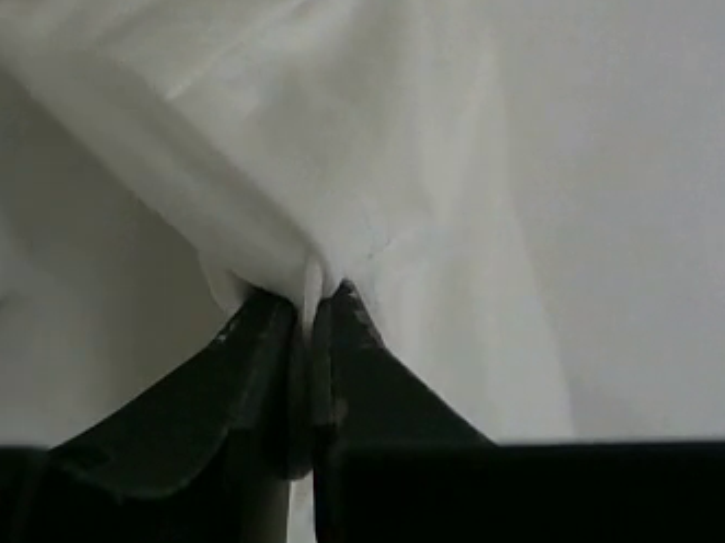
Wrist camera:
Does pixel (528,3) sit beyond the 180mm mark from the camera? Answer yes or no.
yes

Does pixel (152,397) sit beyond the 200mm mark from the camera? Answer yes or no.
no

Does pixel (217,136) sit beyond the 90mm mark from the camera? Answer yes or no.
yes

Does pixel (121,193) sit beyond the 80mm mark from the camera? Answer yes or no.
yes

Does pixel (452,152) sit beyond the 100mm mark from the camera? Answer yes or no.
yes

